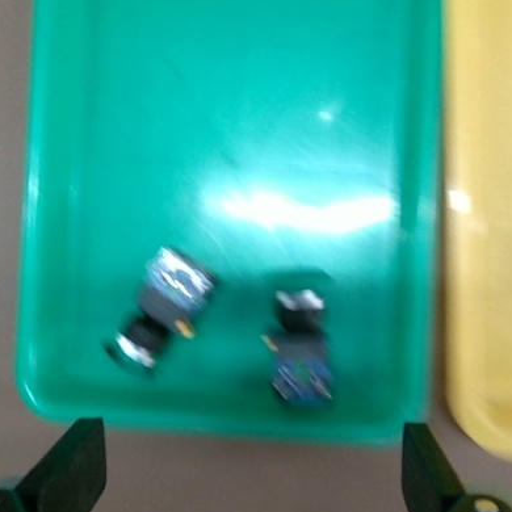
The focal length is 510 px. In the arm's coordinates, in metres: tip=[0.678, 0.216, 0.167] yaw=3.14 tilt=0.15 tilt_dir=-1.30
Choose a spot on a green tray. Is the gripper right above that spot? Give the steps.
Green tray: pixel (238, 103)
Going straight down, the gripper lands at: (281, 356)
Offset right in the picture ≈ -0.026 m
Offset up in the picture ≈ 0.161 m
Picture right, in the arm's axes = (cos(yaw), sin(yaw)) = (cos(3.14), sin(3.14)) = (-1.000, 0.002)
Picture up, in the arm's axes = (-sin(yaw), cos(yaw)) = (-0.002, -1.000)
Move = offset right · picture right + offset up · picture up = -0.026 · (-1.000, 0.002) + 0.161 · (-0.002, -1.000) = (0.026, -0.161) m
New position = tip + move = (0.678, 0.216) + (0.026, -0.161) = (0.704, 0.055) m
Distance to move = √(0.026² + (-0.161)²) = 0.163 m
Lined up (within 0.02 m)? 0.163 ≥ 0.02, so no
